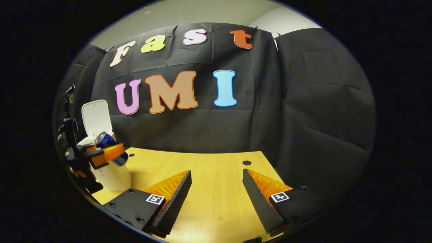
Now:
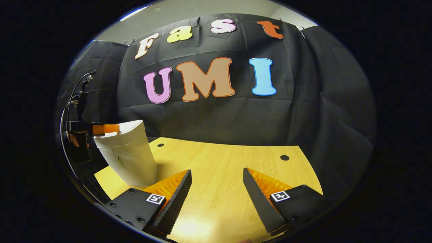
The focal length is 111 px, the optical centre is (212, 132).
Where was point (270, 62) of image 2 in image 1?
[233, 74]
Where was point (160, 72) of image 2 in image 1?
[130, 83]
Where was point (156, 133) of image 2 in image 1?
[127, 143]
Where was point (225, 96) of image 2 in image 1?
[189, 108]
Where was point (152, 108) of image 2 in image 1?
[121, 119]
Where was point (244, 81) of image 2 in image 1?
[207, 93]
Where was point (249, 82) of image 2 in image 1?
[212, 94]
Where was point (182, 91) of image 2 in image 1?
[149, 103]
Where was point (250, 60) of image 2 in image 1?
[214, 73]
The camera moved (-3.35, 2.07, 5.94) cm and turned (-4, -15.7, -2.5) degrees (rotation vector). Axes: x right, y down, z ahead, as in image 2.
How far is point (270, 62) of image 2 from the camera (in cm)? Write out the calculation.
Match in image 1: (233, 74)
Lens distortion: too large to triangulate
Depth: about 52.2 cm
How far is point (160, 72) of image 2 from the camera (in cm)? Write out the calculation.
Match in image 1: (130, 83)
Lens distortion: too large to triangulate
Depth: about 67.3 cm
